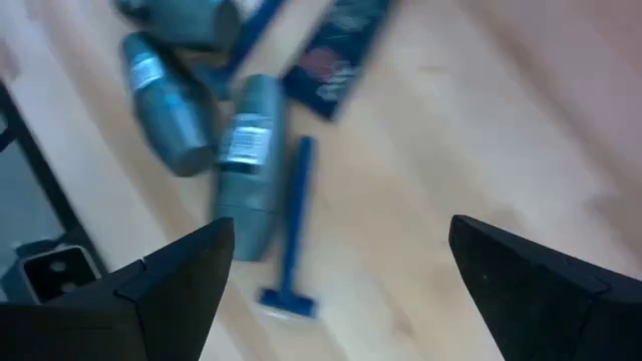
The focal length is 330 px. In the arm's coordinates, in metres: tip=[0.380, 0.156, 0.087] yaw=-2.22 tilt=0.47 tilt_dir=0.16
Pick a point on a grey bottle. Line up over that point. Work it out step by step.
Grey bottle: pixel (253, 146)
Where the gripper would land: (391, 205)
Error right in the picture ≈ -0.072 m
Error up in the picture ≈ 0.034 m
Picture right, in the arm's axes = (cos(yaw), sin(yaw)) = (cos(-2.22), sin(-2.22)) = (-0.605, -0.797)
Picture up, in the arm's axes = (-sin(yaw), cos(yaw)) = (0.797, -0.605)
Move = error right * picture right + error up * picture up = -0.072 * (-0.605, -0.797) + 0.034 * (0.797, -0.605) = (0.071, 0.037) m
Target = tip + move = (0.380, 0.156) + (0.071, 0.037) = (0.451, 0.193) m
Distance to move = sqrt(0.071^2 + 0.037^2) = 0.080 m
Lined up already (within 0.02 m)? 0.080 >= 0.02, so no
